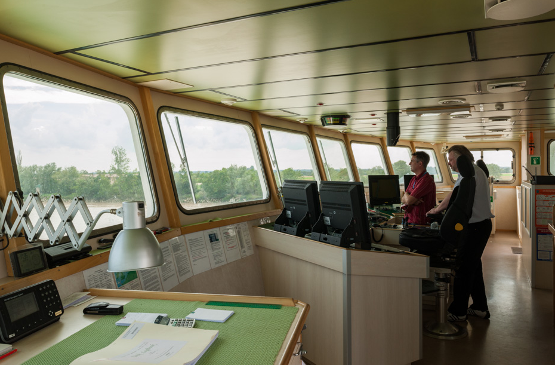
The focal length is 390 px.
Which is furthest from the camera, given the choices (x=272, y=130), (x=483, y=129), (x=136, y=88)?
(x=483, y=129)

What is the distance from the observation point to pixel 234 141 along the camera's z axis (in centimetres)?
482

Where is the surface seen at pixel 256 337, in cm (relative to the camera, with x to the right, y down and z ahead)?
(-9, 66, 164)

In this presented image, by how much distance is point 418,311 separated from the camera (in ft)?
9.78

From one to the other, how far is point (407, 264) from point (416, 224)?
1.82 meters

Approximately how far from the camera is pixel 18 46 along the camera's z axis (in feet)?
7.62

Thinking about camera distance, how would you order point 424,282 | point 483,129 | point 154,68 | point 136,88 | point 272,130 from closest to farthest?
point 154,68 < point 136,88 < point 424,282 < point 272,130 < point 483,129

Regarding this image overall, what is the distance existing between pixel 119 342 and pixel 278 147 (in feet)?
14.7

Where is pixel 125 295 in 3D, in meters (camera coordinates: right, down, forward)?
(-0.87, 0.65, 2.23)

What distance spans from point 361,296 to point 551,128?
24.7 feet

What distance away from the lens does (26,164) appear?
2.41 meters

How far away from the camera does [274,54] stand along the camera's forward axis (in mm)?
2545

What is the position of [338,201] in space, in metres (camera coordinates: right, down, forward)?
(0.49, 0.15, 3.05)

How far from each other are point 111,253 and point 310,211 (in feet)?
7.56

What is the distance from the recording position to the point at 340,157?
7.72 metres

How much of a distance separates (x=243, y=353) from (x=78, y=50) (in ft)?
6.70

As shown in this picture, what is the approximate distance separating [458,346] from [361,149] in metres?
5.49

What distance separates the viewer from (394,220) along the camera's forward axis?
542cm

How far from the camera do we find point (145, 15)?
5.97ft

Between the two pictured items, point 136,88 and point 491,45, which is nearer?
point 491,45

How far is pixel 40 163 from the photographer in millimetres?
2516

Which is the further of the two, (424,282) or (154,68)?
(424,282)

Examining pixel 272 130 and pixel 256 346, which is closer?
pixel 256 346
